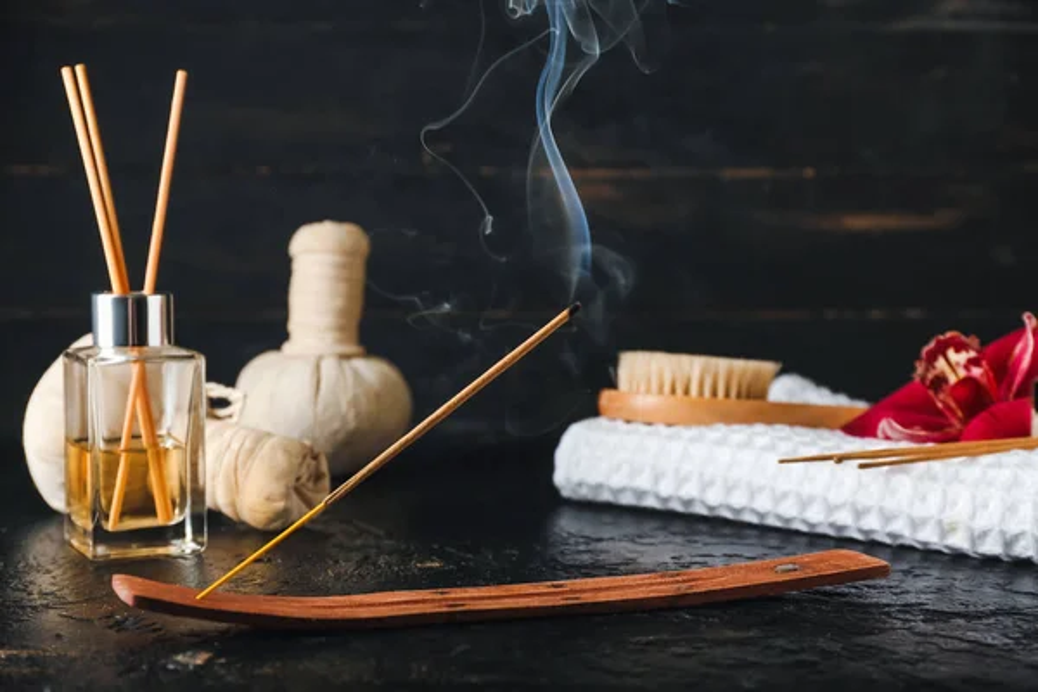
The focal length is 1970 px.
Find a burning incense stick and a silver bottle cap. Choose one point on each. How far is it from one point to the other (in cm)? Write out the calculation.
Burning incense stick: at (403, 442), depth ≈ 61.4 cm
Silver bottle cap: at (132, 319), depth ≈ 68.4 cm
Offset across the image ≈ 10.6 cm
Depth offset = 68.4 - 61.4 = 7.0 cm
Distance = √(offset across the image² + depth offset²) = √(10.6² + 7.0²) = 12.7 cm
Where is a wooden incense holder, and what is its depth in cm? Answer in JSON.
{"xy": [507, 599], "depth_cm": 61.2}
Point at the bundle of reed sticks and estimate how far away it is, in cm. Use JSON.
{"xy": [120, 269], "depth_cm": 69.2}
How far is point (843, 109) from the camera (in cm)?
109.1
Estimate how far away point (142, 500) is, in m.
0.695
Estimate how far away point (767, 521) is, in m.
0.740
